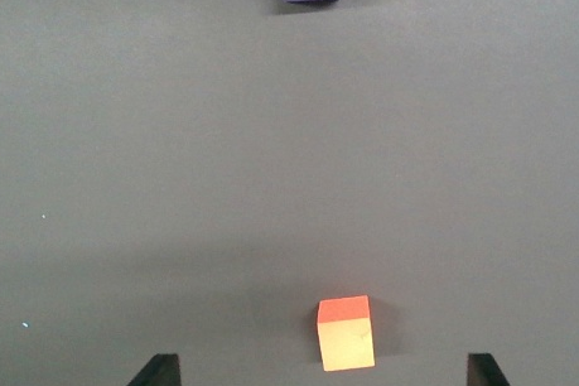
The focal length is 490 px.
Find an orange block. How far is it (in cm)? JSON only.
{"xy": [345, 317], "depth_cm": 57.0}
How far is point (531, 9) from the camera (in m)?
0.54
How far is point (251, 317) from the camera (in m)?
0.62
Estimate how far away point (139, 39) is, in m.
0.54
